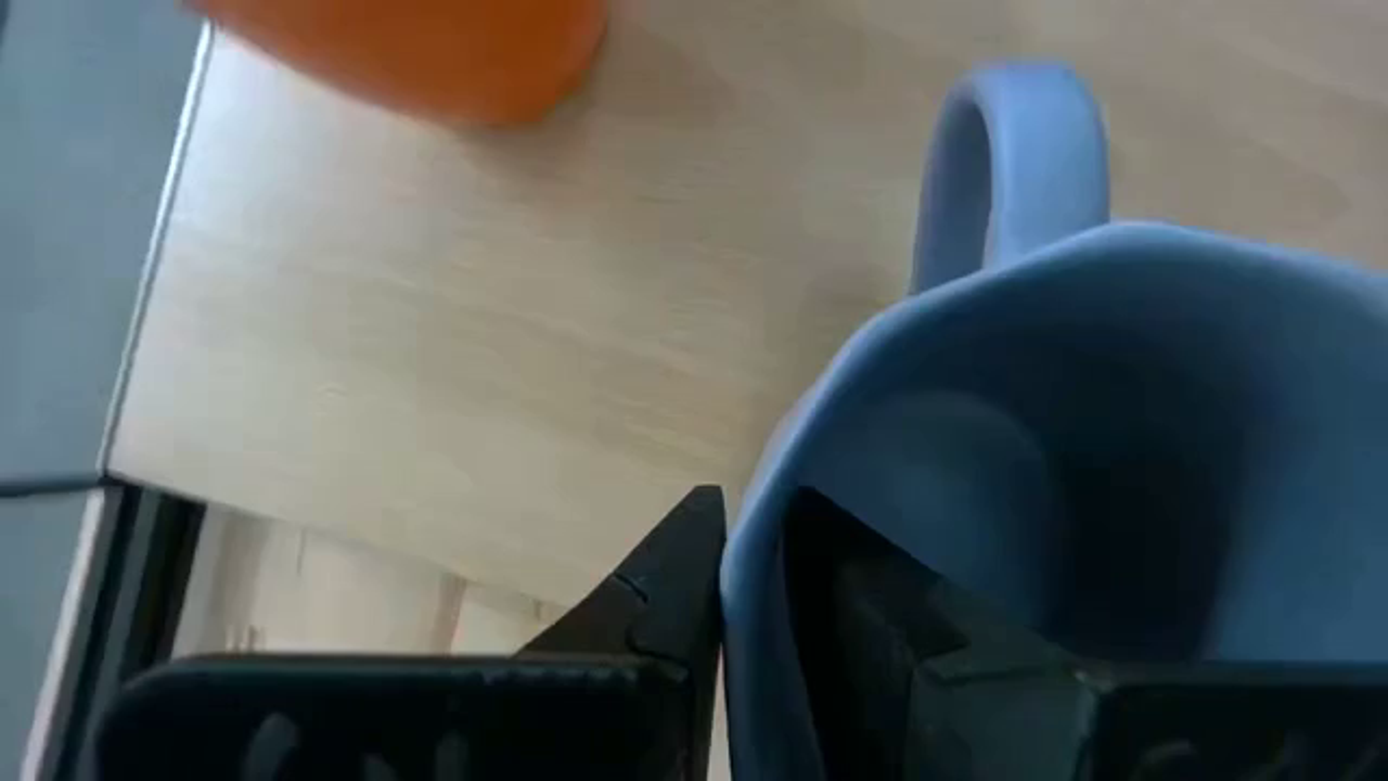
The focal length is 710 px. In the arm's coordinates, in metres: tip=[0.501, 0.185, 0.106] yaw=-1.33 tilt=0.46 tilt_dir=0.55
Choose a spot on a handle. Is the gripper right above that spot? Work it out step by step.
Handle: at (1013, 194)
Where the gripper would land: (763, 519)
Error right in the picture ≈ 0.033 m
Error up in the picture ≈ 0.041 m
Picture right, in the arm's axes = (cos(yaw), sin(yaw)) = (cos(-1.33), sin(-1.33)) = (0.238, -0.971)
Picture up, in the arm's axes = (-sin(yaw), cos(yaw)) = (0.971, 0.238)
Move = error right · picture right + error up · picture up = 0.033 · (0.238, -0.971) + 0.041 · (0.971, 0.238) = (0.048, -0.022) m
Goal = tip + move = (0.501, 0.185) + (0.048, -0.022) = (0.549, 0.163) m
Length of the move = √(0.048² + (-0.022)²) = 0.053 m
Lined up (within 0.02 m)? 0.053 ≥ 0.02, so no
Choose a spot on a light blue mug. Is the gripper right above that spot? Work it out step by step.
Light blue mug: at (1091, 424)
Where the gripper would land: (763, 519)
Error right in the picture ≈ 0.054 m
Error up in the picture ≈ 0.015 m
Picture right, in the arm's axes = (cos(yaw), sin(yaw)) = (cos(-1.33), sin(-1.33)) = (0.238, -0.971)
Picture up, in the arm's axes = (-sin(yaw), cos(yaw)) = (0.971, 0.238)
Move = error right · picture right + error up · picture up = 0.054 · (0.238, -0.971) + 0.015 · (0.971, 0.238) = (0.027, -0.049) m
Goal = tip + move = (0.501, 0.185) + (0.027, -0.049) = (0.528, 0.136) m
Length of the move = √(0.027² + (-0.049)²) = 0.056 m
Lined up (within 0.02 m)? 0.056 ≥ 0.02, so no
